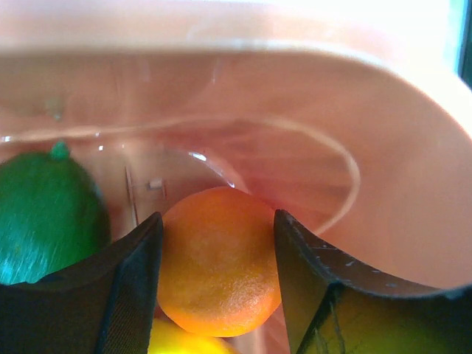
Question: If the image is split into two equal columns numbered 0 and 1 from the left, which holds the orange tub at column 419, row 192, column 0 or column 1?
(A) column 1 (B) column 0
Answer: (A) column 1

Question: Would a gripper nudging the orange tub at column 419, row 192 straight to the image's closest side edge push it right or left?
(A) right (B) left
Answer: (A) right

